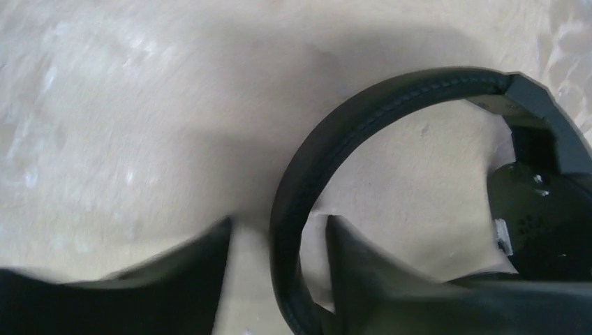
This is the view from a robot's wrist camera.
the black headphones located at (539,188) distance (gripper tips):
12.4 centimeters
